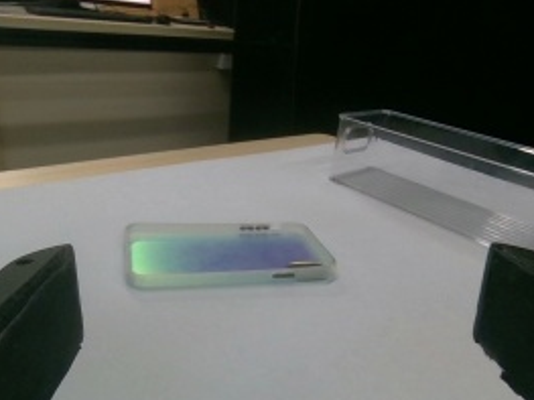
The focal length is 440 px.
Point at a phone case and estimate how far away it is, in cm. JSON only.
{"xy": [181, 254], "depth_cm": 31.6}
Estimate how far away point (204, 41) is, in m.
1.310
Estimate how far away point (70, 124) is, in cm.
153.3
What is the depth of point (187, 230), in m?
0.341
